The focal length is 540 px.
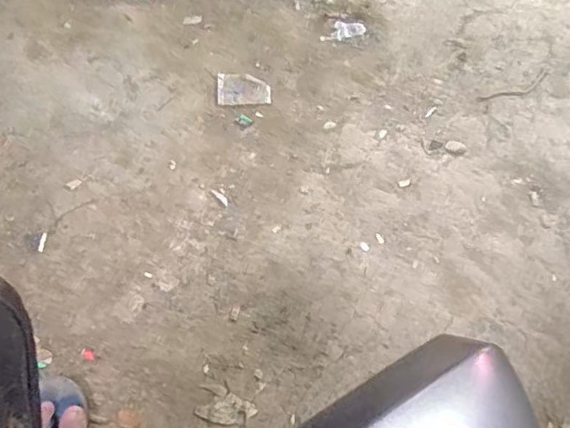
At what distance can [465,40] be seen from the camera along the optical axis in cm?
106.9

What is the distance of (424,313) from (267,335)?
0.747 ft

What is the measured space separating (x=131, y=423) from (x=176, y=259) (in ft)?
0.795

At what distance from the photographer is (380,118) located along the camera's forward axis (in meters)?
0.983

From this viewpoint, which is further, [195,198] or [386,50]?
[386,50]

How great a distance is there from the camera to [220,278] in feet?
2.704

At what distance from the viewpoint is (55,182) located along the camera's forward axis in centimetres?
88.7

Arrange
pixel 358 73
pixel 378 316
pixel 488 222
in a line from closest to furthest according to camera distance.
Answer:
1. pixel 378 316
2. pixel 488 222
3. pixel 358 73

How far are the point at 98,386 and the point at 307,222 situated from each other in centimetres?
38.6

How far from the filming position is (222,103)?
0.977 meters

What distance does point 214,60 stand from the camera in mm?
1015

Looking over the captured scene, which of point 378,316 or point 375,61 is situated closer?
point 378,316

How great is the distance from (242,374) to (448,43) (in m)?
0.740

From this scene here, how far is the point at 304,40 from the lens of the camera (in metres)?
1.059

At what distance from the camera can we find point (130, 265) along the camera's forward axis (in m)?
0.830

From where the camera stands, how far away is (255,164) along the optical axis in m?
0.929

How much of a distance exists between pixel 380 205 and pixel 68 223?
0.496 meters

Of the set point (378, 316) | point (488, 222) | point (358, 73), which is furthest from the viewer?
point (358, 73)

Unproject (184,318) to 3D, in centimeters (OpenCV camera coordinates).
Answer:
(-14.6, 15.1, 79.0)

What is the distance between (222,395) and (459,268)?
395mm

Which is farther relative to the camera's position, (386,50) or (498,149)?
(386,50)

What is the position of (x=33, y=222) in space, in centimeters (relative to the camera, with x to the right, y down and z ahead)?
(-39.8, 1.3, 86.0)

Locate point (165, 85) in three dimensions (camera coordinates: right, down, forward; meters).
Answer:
(-0.215, -0.230, 0.978)
